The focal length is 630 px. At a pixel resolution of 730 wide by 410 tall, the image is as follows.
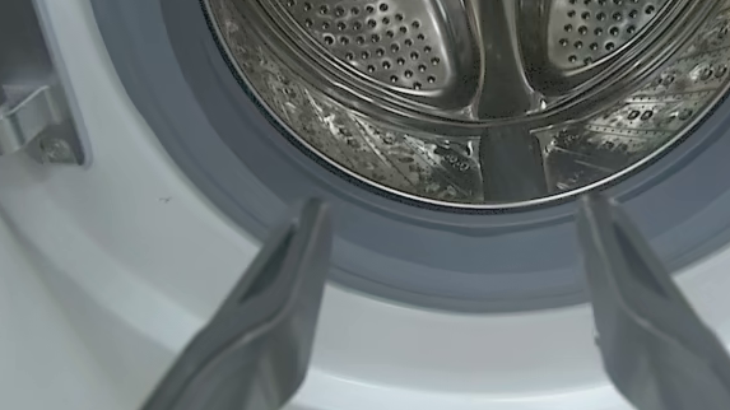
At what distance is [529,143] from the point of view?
654mm

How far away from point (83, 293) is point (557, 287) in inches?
9.83

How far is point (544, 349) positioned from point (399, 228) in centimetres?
11.2

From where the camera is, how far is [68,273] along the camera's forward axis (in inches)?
13.69

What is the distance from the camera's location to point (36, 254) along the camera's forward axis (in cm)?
34.2

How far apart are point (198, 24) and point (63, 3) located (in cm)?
6.2

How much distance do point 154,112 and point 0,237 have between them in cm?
10.4

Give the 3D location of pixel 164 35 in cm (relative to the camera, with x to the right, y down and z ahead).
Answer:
(-8.5, -7.3, 28.3)

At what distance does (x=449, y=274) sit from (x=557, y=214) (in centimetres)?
8.7

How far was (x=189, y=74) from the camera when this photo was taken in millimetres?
303

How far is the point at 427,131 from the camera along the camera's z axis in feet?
2.286

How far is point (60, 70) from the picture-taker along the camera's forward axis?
0.295 m

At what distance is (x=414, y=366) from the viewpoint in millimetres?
386

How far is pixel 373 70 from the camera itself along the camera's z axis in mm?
699

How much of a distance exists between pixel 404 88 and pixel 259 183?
40.9 cm

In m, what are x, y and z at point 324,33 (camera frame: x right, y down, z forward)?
(-0.043, -0.184, 0.684)

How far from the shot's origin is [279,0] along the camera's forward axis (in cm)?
67.4

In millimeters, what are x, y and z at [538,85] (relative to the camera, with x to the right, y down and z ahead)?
(191, -132, 676)
